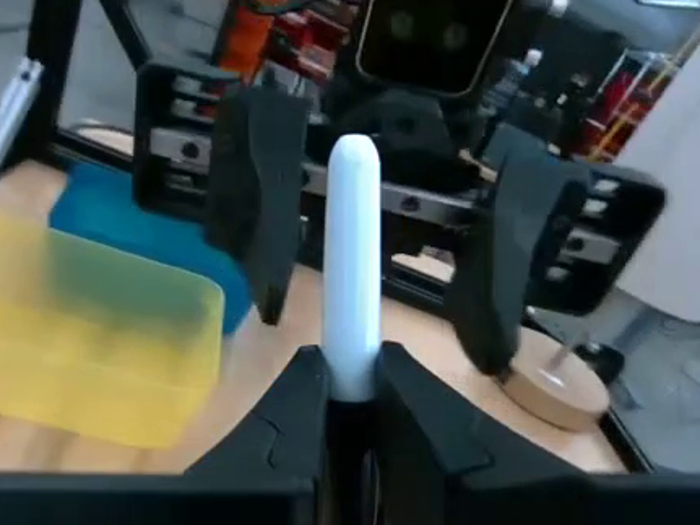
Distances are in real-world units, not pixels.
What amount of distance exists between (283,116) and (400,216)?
63 millimetres

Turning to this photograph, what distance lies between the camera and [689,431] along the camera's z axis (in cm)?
277.7

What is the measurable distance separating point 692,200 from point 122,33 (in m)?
0.543

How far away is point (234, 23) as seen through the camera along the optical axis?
225.3 cm

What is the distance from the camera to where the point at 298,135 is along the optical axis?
0.157 metres

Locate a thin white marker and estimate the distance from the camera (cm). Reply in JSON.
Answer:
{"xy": [351, 247], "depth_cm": 9.7}

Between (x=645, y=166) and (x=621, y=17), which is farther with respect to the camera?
(x=621, y=17)

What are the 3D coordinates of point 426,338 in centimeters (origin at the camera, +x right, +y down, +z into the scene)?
(8.6, 8.9, 62.1)

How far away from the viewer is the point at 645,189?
19.2 cm

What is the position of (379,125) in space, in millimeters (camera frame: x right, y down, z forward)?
(9, -47, 186)

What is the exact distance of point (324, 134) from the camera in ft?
0.611

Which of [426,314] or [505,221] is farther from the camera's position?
[426,314]

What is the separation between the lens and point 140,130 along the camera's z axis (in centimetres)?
17.9

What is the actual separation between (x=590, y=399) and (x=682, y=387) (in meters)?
3.120

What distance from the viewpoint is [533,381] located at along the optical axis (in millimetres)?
586

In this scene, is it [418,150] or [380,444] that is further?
[418,150]

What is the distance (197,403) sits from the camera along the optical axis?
311mm

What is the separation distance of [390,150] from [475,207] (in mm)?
35
